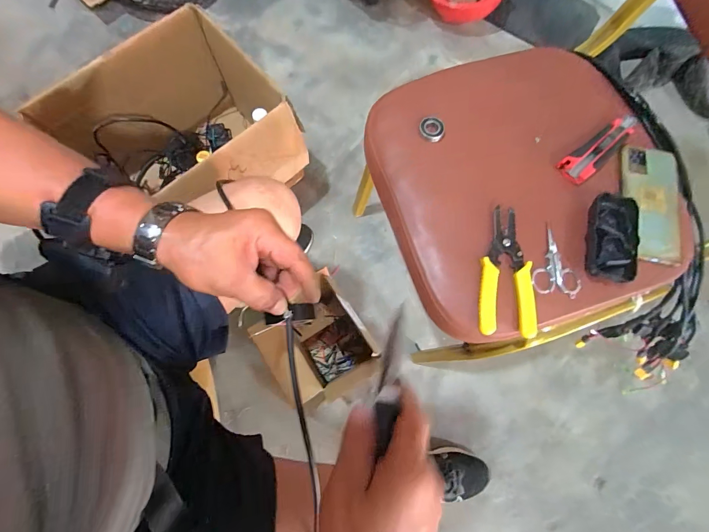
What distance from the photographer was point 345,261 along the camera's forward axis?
0.906 m

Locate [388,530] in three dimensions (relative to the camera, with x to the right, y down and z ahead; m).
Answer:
(0.019, 0.146, 0.192)

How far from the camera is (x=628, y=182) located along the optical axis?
45.4cm

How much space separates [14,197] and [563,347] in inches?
35.25

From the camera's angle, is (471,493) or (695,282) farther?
(471,493)

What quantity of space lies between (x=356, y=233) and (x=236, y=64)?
458mm

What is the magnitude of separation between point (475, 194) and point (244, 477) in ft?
1.472

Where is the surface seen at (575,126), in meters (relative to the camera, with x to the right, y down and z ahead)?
(0.307, -0.193, 0.482)

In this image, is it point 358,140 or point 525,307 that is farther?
point 358,140

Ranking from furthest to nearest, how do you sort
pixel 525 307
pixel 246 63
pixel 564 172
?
pixel 246 63
pixel 564 172
pixel 525 307

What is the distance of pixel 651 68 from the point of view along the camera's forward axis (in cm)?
100.0

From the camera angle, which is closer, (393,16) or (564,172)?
(564,172)

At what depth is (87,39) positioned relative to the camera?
104.6 cm

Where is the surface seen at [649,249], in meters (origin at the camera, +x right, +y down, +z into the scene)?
(0.364, -0.020, 0.428)

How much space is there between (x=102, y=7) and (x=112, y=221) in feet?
3.798

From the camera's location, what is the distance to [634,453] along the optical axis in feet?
2.455

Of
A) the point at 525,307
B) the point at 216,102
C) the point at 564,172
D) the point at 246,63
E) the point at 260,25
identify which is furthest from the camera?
the point at 260,25

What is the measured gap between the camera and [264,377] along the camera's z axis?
82.6 centimetres

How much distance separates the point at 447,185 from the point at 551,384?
628 millimetres

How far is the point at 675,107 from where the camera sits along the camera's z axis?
3.368ft

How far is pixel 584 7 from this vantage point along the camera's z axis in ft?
3.592

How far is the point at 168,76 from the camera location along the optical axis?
90.5cm

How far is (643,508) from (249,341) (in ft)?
3.064
